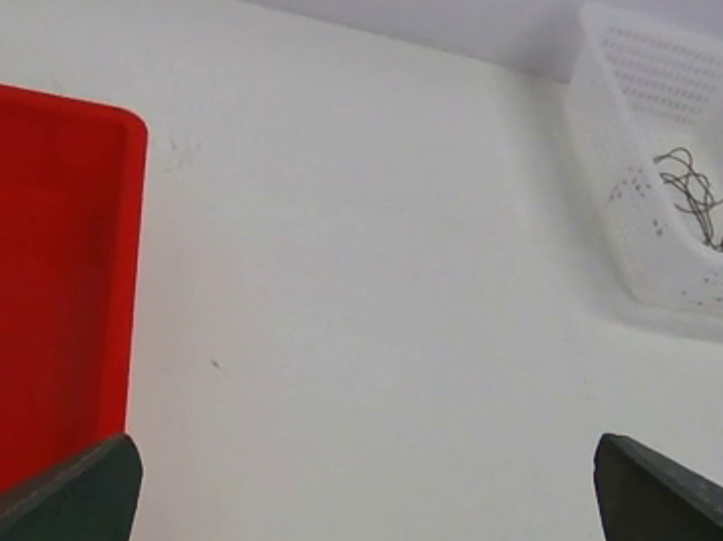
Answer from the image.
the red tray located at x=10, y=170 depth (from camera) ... 53.7 centimetres
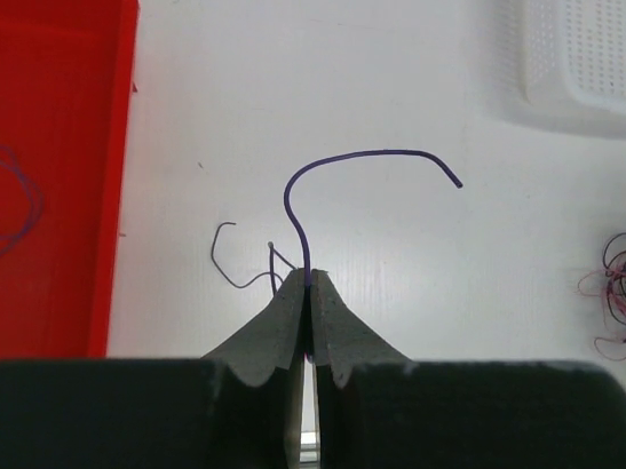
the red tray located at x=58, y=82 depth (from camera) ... 43.5 centimetres
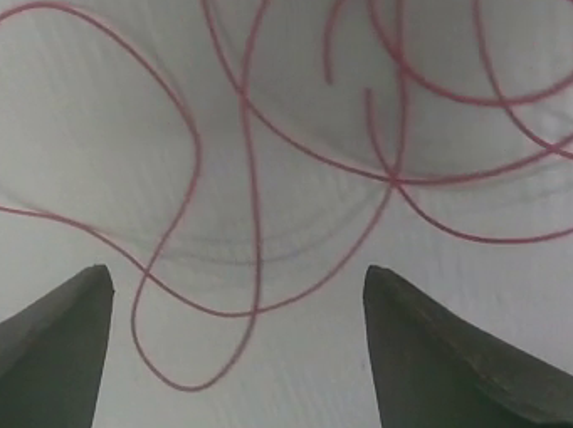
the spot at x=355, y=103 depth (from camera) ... 17.3 centimetres
